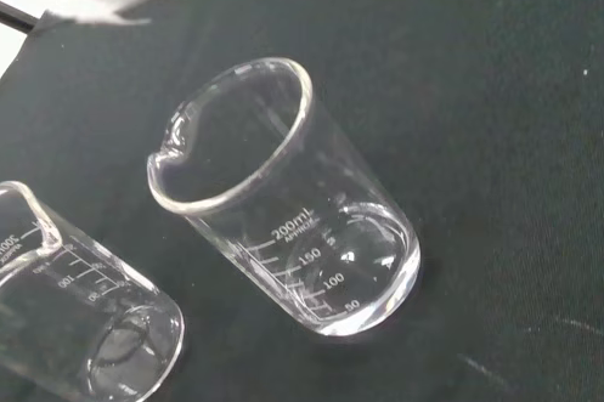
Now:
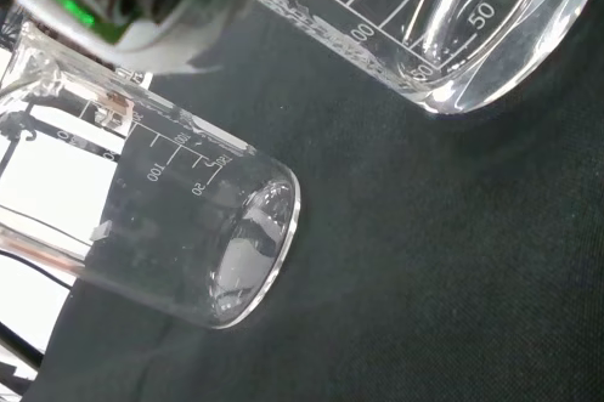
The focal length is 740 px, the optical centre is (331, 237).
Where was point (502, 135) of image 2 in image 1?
[345, 360]
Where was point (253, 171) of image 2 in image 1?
[157, 310]
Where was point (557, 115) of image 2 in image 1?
[378, 365]
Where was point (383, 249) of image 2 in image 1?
out of view
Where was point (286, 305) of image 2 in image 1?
out of view
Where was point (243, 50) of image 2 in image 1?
[118, 150]
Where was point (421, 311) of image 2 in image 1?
out of view
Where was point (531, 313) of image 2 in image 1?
out of view
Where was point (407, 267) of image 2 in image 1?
out of view
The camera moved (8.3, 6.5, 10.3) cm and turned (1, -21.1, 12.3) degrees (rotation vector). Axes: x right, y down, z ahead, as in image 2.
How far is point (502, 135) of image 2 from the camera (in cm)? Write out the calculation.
In image 1: (345, 360)
Lens distortion: small
Corrected for the turn = (345, 360) rotated by (-1, 21.1, -12.3) degrees = (662, 347)
Shift in y = 347 - 135 = 212 px
Pixels from centre = 347 - 237 = 110 px
Depth = (focal length · move down - pixels from centre · move ahead) / shift = (740 · 6.5 - 110 · 10.3) / 212 = (4810 - 1133) / 212 = 3677 / 212 = 17.3 cm
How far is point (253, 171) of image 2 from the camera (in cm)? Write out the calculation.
In image 1: (157, 310)
Lens distortion: small
Corrected for the turn = (157, 310) rotated by (-1, 21.1, -12.3) degrees = (452, 328)
Shift in x = 452 - 253 = 199 px
Pixels from centre = 452 - 331 = 121 px
Depth = (focal length · move right - pixels from centre · move ahead) / shift = (740 · 8.3 - 121 · 10.3) / 199 = (6142 - 1246.3) / 199 = 4895.7 / 199 = 24.6 cm
